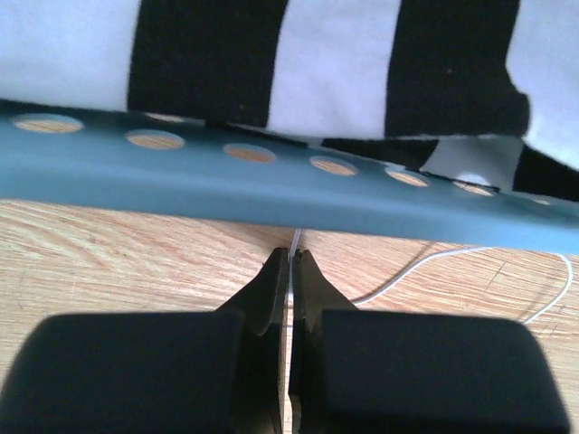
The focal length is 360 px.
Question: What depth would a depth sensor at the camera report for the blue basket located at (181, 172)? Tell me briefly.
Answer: Maybe 4.7cm.

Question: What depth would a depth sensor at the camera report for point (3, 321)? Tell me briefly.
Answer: Maybe 14.5cm.

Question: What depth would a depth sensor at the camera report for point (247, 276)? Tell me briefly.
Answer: Maybe 15.5cm.

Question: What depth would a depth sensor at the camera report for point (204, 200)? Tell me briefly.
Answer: Maybe 4.8cm.

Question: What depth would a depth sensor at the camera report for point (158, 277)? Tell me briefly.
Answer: Maybe 14.8cm.

